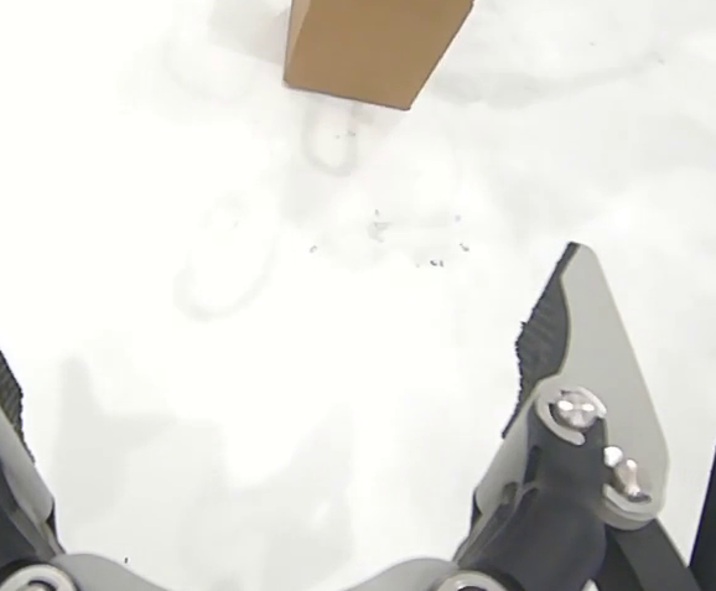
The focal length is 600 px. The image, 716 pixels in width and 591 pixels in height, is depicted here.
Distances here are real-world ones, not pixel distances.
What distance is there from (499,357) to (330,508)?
0.372 feet

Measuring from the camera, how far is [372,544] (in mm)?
255

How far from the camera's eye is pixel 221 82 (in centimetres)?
33.4

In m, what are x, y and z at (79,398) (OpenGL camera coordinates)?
(-0.116, -0.044, -0.239)

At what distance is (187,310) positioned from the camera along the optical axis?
27.0 cm

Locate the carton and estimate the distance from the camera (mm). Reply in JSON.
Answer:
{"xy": [383, 14], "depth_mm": 302}

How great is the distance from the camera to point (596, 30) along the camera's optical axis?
1.498 ft

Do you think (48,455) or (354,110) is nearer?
(48,455)

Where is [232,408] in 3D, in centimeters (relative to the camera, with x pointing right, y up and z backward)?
(-5.4, -4.9, -25.8)

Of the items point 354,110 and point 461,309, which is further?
point 354,110

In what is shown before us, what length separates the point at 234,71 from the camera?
34.0 centimetres

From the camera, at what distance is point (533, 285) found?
13.23 inches

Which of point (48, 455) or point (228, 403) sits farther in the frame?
point (228, 403)

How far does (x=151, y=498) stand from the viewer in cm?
23.3

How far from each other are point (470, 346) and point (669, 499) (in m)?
0.11

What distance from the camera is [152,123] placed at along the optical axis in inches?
12.13

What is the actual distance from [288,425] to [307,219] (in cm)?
10.7

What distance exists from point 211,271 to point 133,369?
0.197ft
